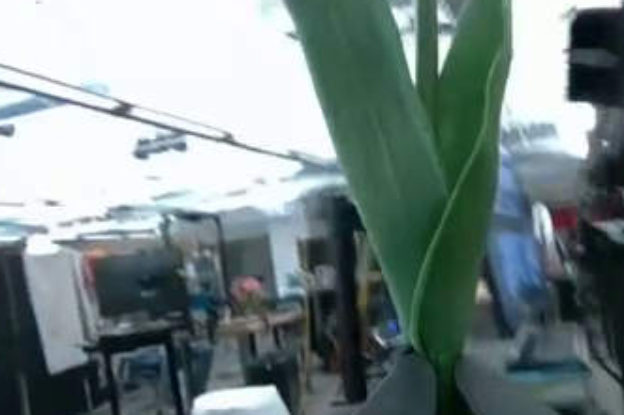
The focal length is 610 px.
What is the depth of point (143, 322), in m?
4.212
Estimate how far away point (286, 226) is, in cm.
528.2
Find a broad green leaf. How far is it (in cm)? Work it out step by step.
Location: (378, 126)
Edges: (330, 131), (418, 98)
Apparent size = sqrt((418 - 330)^2 + (131 - 98)^2) = 94 px
Physical size ≈ 1.6 cm
Depth = focal length * physical size / apparent size = 610 * 1.6 / 94 = 10.4 cm
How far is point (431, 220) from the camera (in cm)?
10.4
